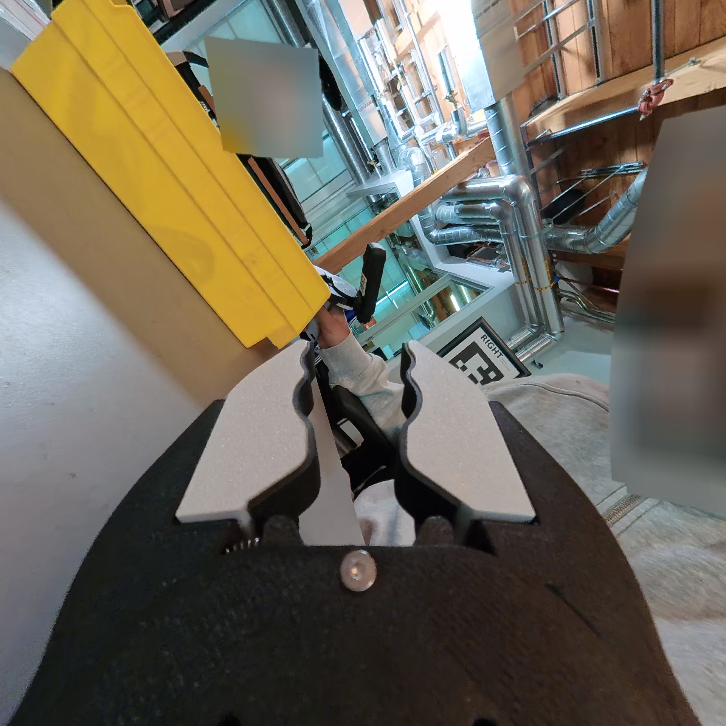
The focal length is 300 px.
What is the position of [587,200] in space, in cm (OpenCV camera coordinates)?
(211.9, -153.4, 287.1)

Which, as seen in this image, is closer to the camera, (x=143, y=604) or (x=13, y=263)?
(x=143, y=604)

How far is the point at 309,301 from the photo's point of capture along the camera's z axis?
11.65 inches

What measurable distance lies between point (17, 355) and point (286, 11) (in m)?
6.96

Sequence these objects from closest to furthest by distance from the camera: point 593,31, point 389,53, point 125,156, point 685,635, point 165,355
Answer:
1. point 165,355
2. point 685,635
3. point 125,156
4. point 593,31
5. point 389,53

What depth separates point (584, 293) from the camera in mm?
3264

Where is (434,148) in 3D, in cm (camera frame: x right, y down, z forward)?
(90.2, -272.2, 385.6)

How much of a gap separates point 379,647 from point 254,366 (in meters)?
0.28

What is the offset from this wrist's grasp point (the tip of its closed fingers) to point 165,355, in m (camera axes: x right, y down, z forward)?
(-0.114, 0.005, 0.034)

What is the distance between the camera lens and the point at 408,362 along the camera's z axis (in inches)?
4.61

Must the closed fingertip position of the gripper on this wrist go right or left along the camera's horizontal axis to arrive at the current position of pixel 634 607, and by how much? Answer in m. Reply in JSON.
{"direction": "right", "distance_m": 0.045}

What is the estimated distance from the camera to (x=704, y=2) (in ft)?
5.48

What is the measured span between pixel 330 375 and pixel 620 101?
110.35 inches

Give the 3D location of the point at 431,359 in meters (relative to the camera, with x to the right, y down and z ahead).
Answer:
(0.025, -0.001, 0.110)

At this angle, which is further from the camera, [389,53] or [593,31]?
[389,53]

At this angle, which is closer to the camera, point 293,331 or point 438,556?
point 438,556

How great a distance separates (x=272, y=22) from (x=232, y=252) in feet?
23.84

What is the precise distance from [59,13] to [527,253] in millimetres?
3026

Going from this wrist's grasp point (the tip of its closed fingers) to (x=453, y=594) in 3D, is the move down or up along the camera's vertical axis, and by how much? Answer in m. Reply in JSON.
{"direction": "down", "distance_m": 0.045}

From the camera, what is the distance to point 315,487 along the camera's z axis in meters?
0.08

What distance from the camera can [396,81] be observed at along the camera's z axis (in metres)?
3.97

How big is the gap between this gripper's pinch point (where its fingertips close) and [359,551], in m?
0.10

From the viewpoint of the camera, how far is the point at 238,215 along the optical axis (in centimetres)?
26.7

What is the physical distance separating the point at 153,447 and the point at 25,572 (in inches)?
2.30

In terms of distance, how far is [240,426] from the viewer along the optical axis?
83 mm

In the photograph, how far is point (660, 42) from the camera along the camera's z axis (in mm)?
1480

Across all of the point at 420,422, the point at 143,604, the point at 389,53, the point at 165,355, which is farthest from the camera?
the point at 389,53
